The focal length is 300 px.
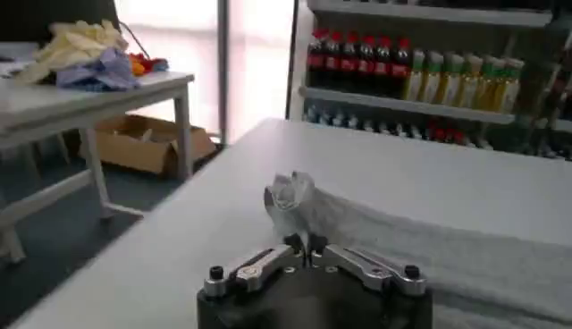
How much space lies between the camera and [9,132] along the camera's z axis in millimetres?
531

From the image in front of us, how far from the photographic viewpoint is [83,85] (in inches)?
28.57

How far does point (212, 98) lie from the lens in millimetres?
2148

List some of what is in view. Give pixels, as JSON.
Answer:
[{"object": "pinched grey cloth", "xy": [295, 198]}]

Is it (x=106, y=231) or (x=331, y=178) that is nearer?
(x=331, y=178)

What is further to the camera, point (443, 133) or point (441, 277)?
point (443, 133)

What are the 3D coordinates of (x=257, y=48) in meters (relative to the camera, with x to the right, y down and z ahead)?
(-0.190, -0.780, 1.921)

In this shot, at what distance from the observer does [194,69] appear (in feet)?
6.882

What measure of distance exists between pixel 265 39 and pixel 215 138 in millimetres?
806

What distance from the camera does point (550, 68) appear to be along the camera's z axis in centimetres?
103.4

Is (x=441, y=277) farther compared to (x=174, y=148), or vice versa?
(x=174, y=148)

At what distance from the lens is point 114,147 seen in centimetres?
188.9

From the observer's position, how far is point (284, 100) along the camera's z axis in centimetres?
200.3

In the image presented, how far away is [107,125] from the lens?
219.0cm

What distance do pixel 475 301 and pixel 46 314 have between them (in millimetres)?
293

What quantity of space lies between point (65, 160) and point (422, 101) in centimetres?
220.7

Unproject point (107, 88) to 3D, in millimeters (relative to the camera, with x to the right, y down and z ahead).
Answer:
(-447, -198, 730)

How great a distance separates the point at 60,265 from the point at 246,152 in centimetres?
117.8
